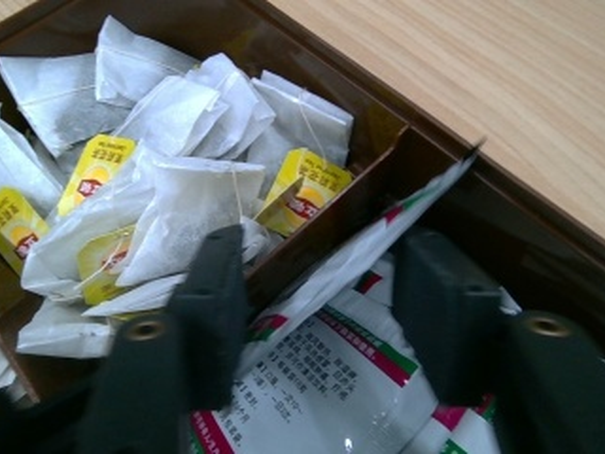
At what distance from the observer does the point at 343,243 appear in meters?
0.14

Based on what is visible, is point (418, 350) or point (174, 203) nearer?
point (418, 350)

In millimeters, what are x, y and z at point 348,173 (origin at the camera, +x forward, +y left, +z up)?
(154, -17, 20)

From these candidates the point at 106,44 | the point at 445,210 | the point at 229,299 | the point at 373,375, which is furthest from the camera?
the point at 106,44

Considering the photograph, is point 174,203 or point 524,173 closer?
point 174,203

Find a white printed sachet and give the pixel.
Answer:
[358, 260]

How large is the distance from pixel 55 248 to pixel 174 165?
0.04 metres

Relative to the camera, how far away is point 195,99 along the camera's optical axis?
0.13m

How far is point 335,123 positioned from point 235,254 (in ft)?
0.24

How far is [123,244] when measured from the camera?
120mm

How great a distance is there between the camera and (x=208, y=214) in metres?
0.13

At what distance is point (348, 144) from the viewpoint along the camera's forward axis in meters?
0.15

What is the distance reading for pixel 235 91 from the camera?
13.6cm

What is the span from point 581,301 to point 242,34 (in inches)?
5.60

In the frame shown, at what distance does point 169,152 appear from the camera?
127mm

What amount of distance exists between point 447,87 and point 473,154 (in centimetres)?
10.7

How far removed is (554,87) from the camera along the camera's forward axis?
205 mm

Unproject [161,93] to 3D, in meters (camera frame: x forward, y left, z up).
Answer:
(0.141, 0.049, 0.047)
